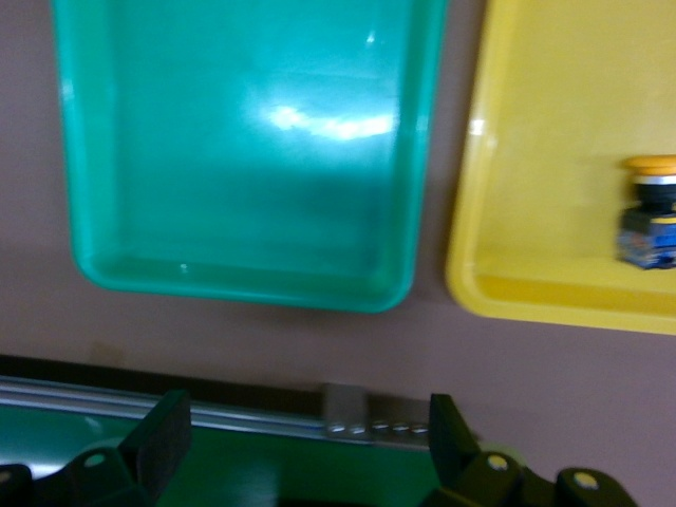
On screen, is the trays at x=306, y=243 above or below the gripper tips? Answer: above
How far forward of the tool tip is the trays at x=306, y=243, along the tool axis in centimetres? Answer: 16.2
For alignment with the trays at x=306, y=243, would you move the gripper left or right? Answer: left
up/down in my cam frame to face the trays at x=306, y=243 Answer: up
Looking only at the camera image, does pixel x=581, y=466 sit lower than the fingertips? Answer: yes
